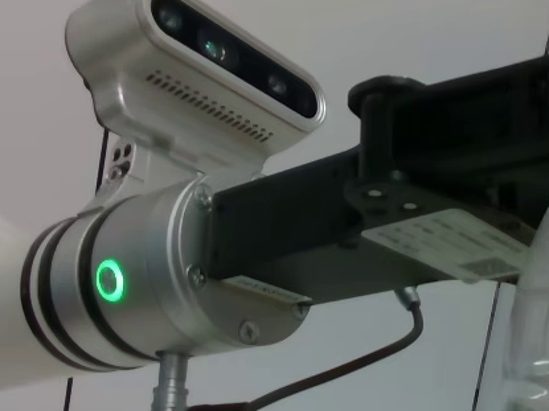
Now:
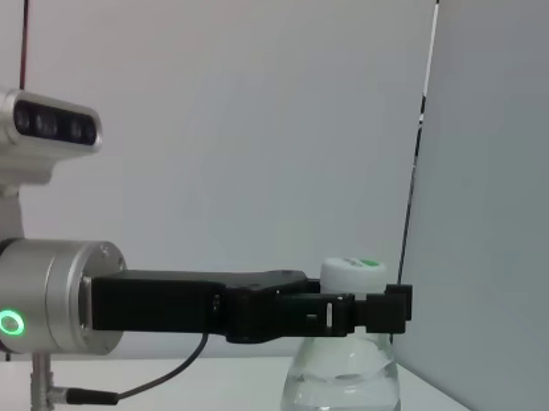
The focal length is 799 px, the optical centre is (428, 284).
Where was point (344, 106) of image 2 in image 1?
hidden
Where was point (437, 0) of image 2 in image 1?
hidden
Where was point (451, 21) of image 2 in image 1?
out of view
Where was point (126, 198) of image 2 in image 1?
hidden
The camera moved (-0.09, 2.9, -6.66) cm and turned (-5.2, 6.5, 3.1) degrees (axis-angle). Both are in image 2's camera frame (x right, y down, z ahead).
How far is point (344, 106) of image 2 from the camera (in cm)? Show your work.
In image 1: hidden, so can't triangulate
Depth ≈ 86.3 cm
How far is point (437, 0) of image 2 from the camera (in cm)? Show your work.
In image 1: hidden, so can't triangulate
Depth ≈ 88.1 cm
